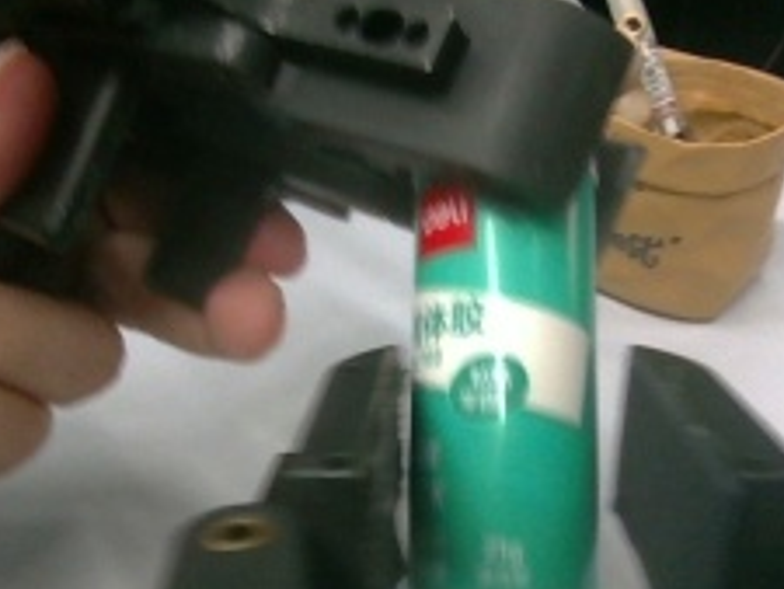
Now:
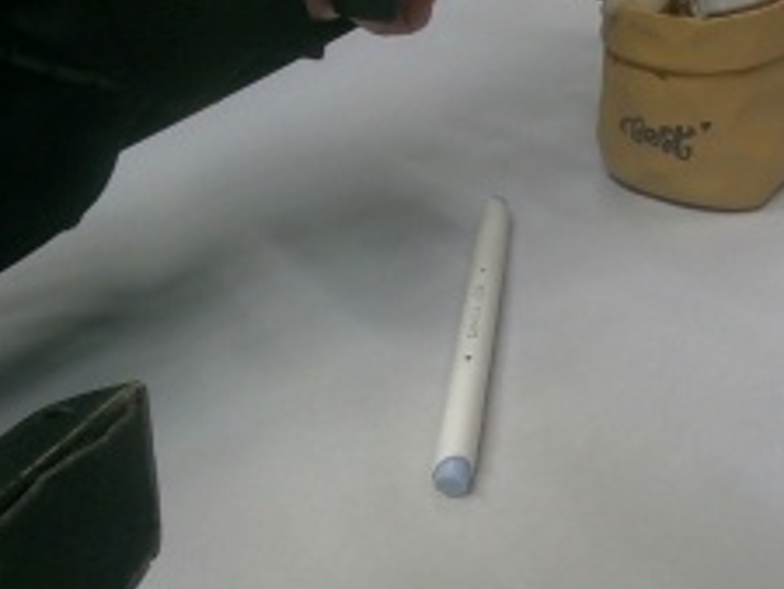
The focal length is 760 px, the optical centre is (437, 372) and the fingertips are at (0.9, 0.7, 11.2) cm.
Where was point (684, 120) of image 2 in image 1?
[656, 231]
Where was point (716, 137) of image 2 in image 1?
[682, 251]
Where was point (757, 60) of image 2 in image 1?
[730, 188]
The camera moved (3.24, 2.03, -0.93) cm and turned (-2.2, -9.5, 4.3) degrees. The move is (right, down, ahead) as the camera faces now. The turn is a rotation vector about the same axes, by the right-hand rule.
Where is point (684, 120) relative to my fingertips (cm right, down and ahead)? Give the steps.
Same point in image 1: (656, 231)
Lens distortion: small
With the camera's turn undone = (656, 231) rotated by (2.2, 9.5, -4.3) degrees = (790, 168)
Shift in x = 790 − 684 = 106 px
Pixels from centre = 790 − 437 = 353 px
Depth = (focal length × move right − pixels from centre × move ahead) / shift = (760 × 3.24 − 353 × (-0.93)) / 106 = (2462.4 − (-328.29)) / 106 = 2790.69 / 106 = 26.3 cm
Right of the camera = (x − centre x) × depth / focal length = (684 − 437) × 26.3 / 760 = 8.5 cm
Down from the camera = (y − centre y) × depth / focal length = (120 − 372) × 26.3 / 760 = -8.7 cm
Offset = (right, down, depth) − fingertips = (8.5, -8.7, 26.3) − (0.9, 0.7, 11.2) = (7.6, -9.4, 15.1) cm
Would the fingertips close on that exact spot? no
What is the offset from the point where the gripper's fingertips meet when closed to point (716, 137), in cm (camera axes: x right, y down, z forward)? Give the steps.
Same point in image 1: (682, 251)
Lens distortion: small
With the camera's turn undone = (682, 251) rotated by (2.2, 9.5, -4.3) degrees = (821, 187)
Shift in x = 821 − 716 = 105 px
Pixels from centre = 821 − 437 = 384 px
Depth = (focal length × move right − pixels from centre × move ahead) / shift = (760 × 3.24 − 384 × (-0.93)) / 105 = (2462.4 − (-357.12)) / 105 = 2819.52 / 105 = 26.9 cm
Right of the camera = (x − centre x) × depth / focal length = (716 − 437) × 26.9 / 760 = 9.9 cm
Down from the camera = (y − centre y) × depth / focal length = (137 − 372) × 26.9 / 760 = -8.3 cm
Offset = (right, down, depth) − fingertips = (9.9, -8.3, 26.9) − (0.9, 0.7, 11.2) = (9.0, -9.0, 15.7) cm
Would the fingertips close on that exact spot? no
